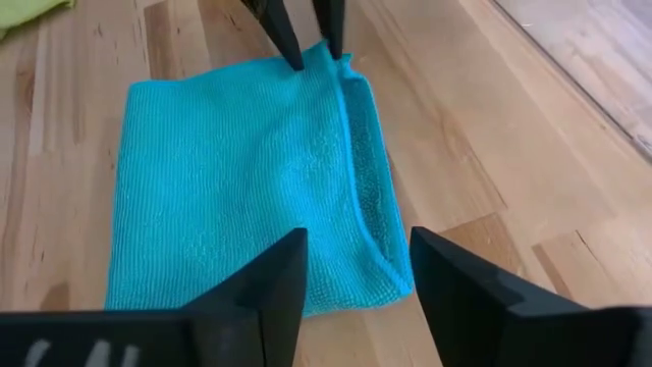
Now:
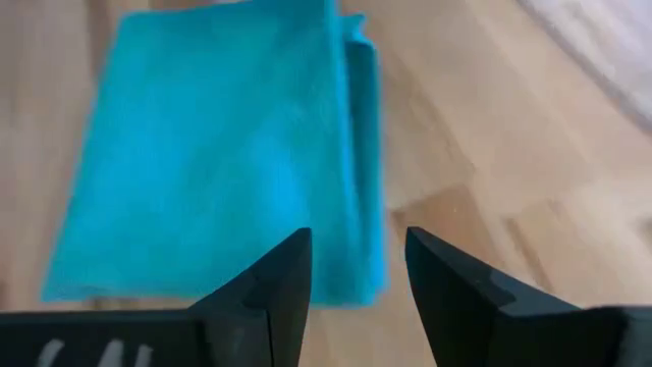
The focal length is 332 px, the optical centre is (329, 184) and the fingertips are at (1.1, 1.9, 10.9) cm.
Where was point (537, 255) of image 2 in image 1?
[563, 280]
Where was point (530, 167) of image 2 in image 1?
[558, 201]
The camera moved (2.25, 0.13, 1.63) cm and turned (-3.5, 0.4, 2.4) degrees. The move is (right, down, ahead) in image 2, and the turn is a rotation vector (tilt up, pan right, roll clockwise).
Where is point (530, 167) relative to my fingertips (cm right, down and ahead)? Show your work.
Same point in image 1: (558, 201)
Lens distortion: small
Without the rotation = (558, 201) rotated by (3.5, -0.4, -2.4) degrees = (555, 171)
Parallax in x = 555 - 530 = 25 px
Pixels from centre = 555 - 329 = 226 px
Depth = (focal length * move right - pixels from centre * move ahead) / parallax = (332 * 2.25 - 226 * 1.63) / 25 = (747 - 368.38) / 25 = 378.62 / 25 = 15.1 cm
Right of the camera = (x - centre x) * depth / focal length = (530 - 329) * 15.1 / 332 = 9.1 cm
Down from the camera = (y - centre y) * depth / focal length = (167 - 184) * 15.1 / 332 = -0.8 cm
Offset = (right, down, depth) - fingertips = (9.1, -0.8, 15.1) - (1.1, 1.9, 10.9) = (8.0, -2.7, 4.2) cm
Between the fingers? no
